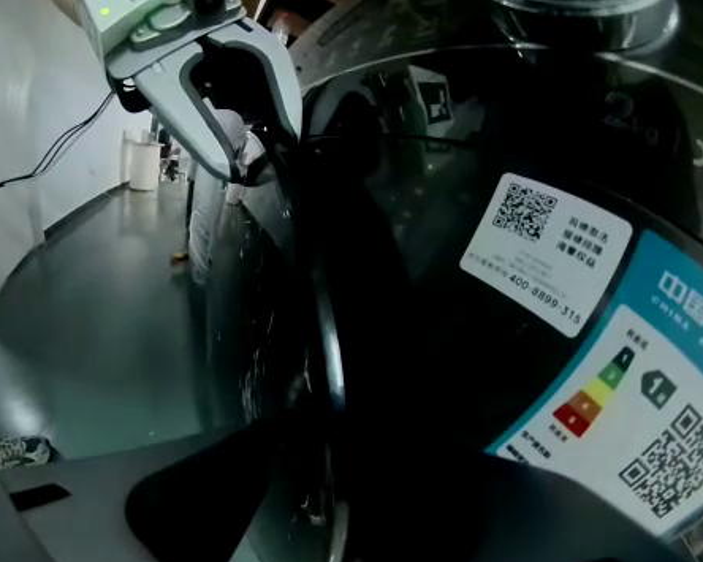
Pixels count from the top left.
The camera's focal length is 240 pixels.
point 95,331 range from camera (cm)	64.0
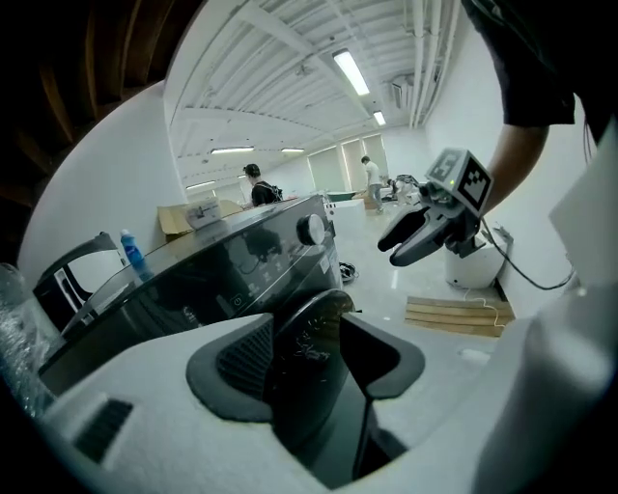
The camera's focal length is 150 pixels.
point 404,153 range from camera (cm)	400.8
